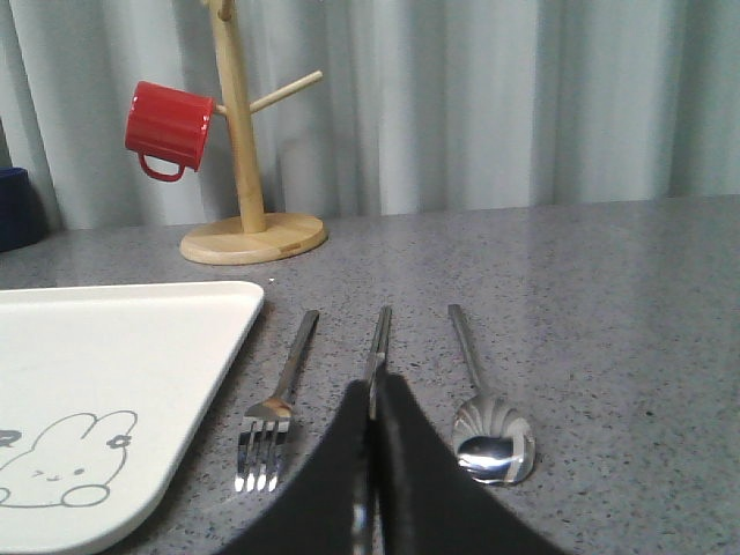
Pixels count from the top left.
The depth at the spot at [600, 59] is 61.9 cm.
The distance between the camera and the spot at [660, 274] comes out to 45.5 cm.
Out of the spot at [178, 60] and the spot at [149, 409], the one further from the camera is the spot at [178, 60].
